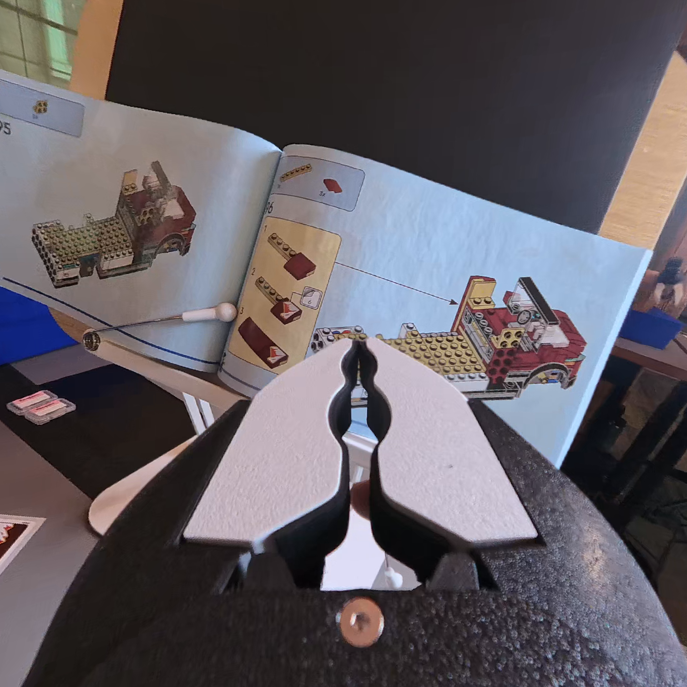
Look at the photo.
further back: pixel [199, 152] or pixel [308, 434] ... Pixel [199, 152].
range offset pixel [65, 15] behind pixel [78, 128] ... 4.89 m.
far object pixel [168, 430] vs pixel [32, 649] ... Pixel [168, 430].
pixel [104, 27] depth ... 0.24 m.
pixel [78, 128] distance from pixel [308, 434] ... 0.25 m.
